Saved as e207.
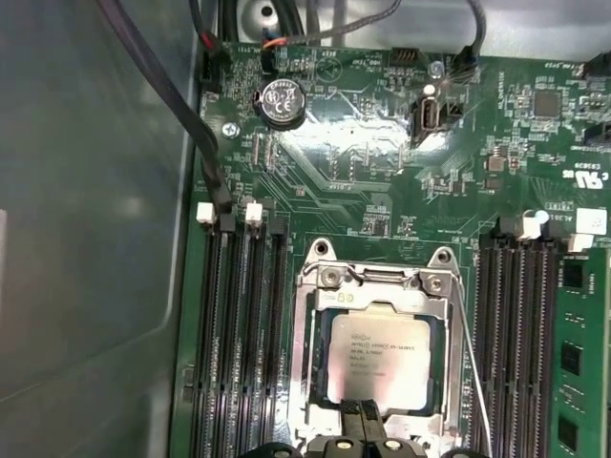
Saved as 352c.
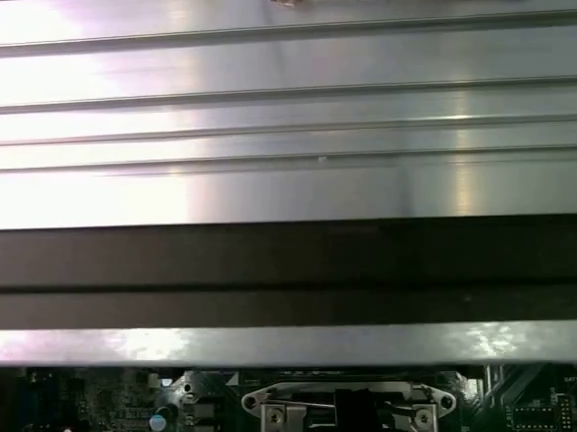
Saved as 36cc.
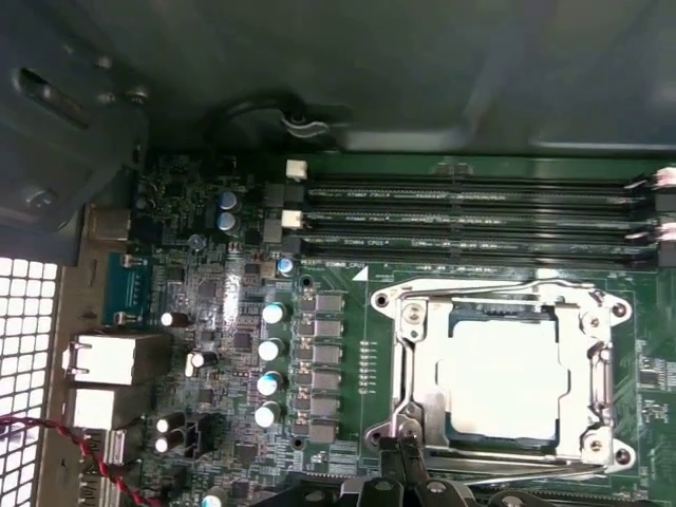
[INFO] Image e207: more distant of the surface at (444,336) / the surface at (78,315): surface at (444,336)
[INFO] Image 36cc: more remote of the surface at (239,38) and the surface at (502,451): surface at (502,451)
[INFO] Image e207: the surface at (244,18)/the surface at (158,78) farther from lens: surface at (244,18)
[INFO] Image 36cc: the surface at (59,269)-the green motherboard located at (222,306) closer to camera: surface at (59,269)
